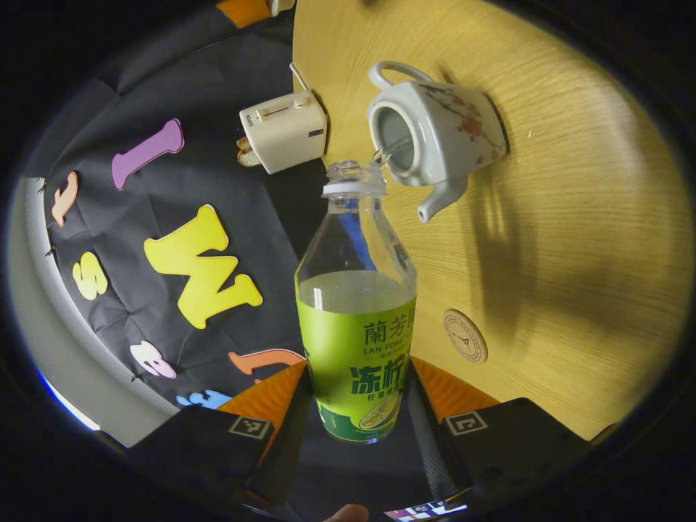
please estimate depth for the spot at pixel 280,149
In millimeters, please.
365 mm
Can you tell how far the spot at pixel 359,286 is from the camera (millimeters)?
87 mm
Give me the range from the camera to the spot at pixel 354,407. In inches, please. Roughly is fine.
4 in
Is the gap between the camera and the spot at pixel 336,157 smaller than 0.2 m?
no
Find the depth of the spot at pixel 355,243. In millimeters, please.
92 mm
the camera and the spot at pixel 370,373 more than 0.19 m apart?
no
